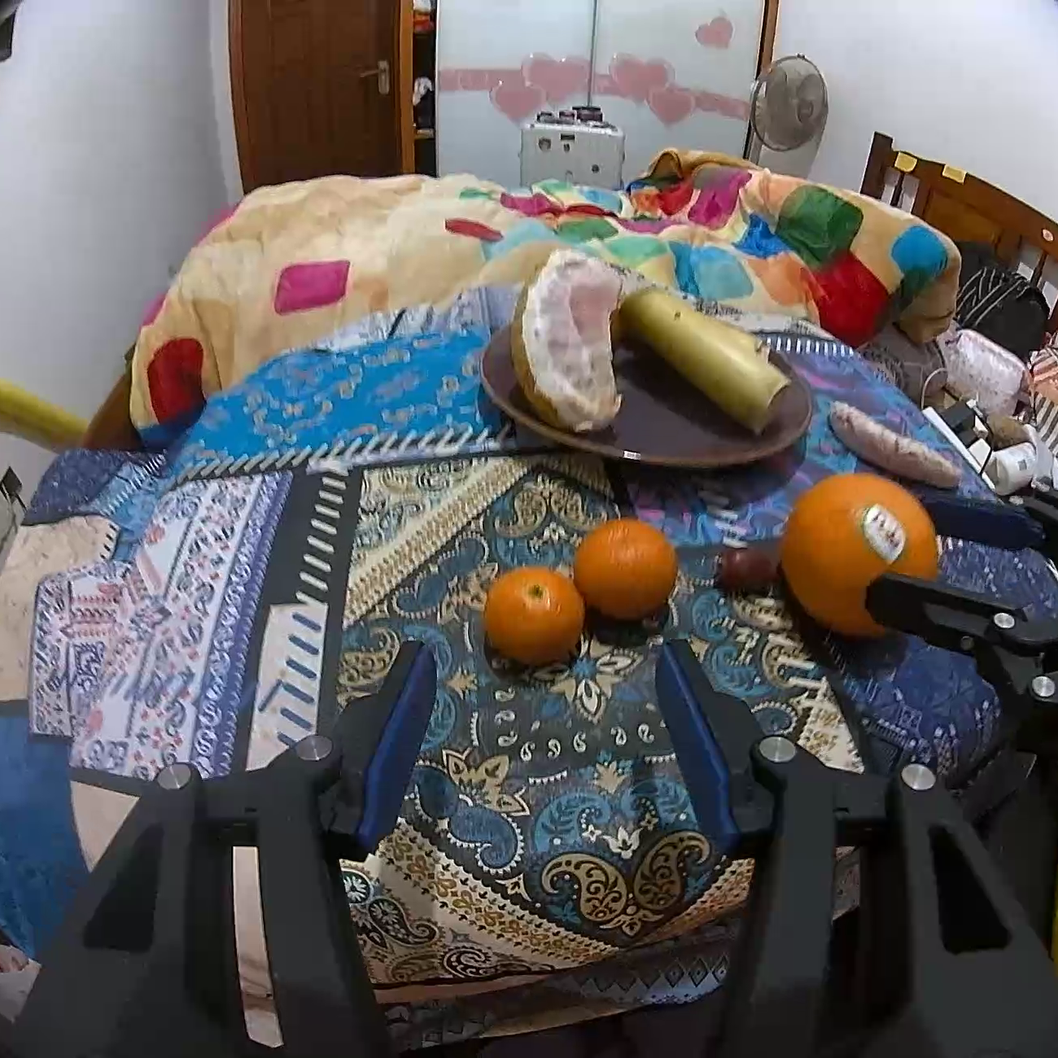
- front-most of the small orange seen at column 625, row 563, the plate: The small orange.
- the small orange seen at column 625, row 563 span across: 36 millimeters.
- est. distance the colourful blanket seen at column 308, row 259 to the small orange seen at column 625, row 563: 585 millimeters.
